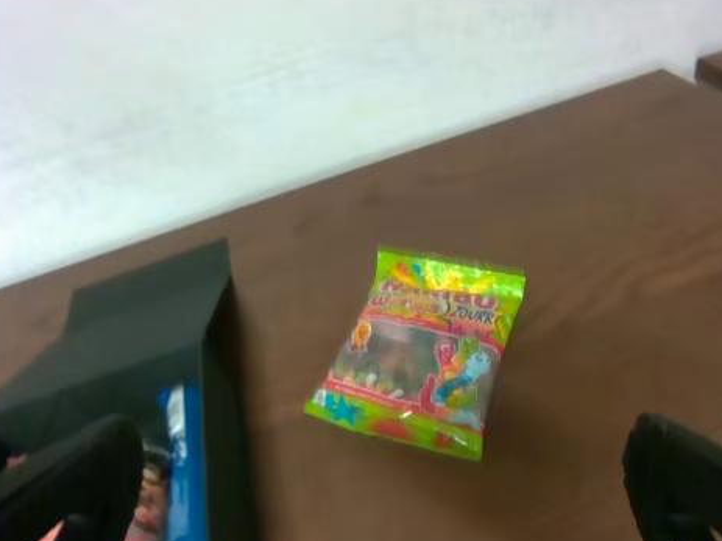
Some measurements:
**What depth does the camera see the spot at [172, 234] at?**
66.5 cm

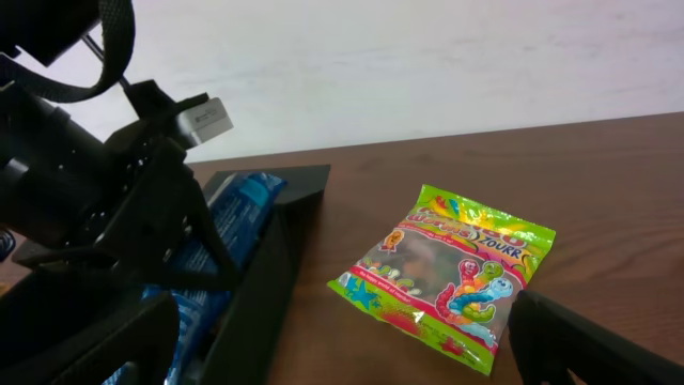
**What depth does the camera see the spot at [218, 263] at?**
21.5 cm

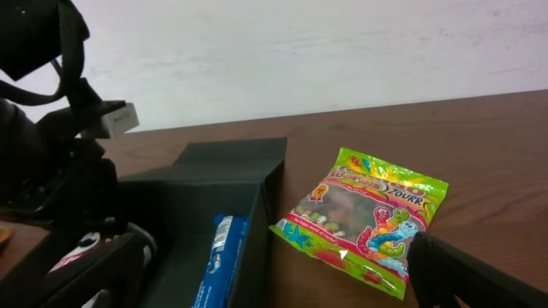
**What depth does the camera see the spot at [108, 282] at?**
7.7 cm

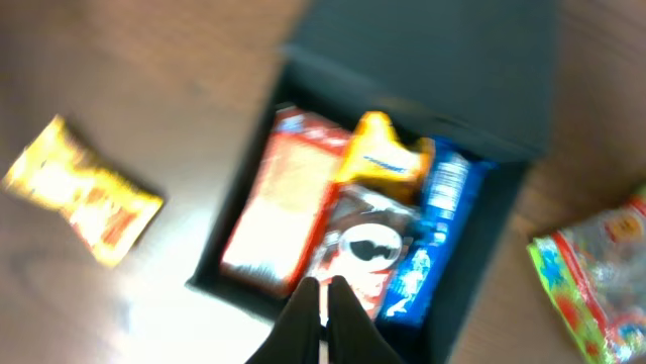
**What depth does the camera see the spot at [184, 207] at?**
30.9 cm

